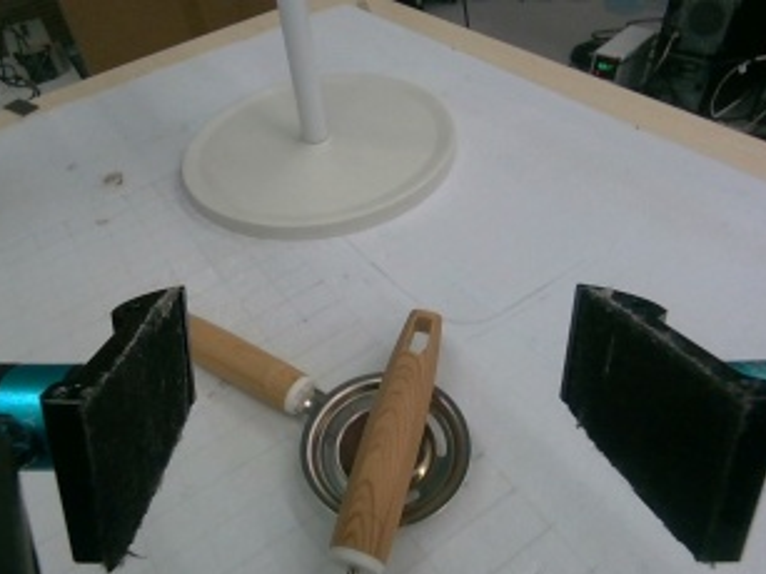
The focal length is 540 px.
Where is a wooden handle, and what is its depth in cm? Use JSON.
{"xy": [378, 485], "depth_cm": 19.9}
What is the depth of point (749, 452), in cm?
6.3
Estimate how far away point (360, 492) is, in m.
0.198
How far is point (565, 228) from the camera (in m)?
0.323
